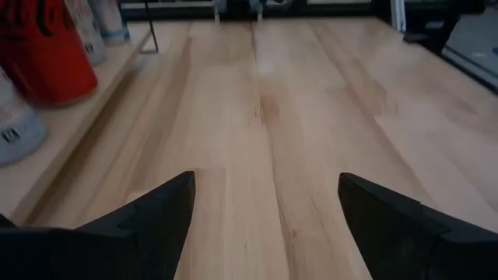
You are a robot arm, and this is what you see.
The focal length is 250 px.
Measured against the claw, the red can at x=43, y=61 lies left.
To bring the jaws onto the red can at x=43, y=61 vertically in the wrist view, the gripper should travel 5cm up.
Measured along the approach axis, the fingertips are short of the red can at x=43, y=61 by 14cm.
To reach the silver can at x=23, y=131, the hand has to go left.
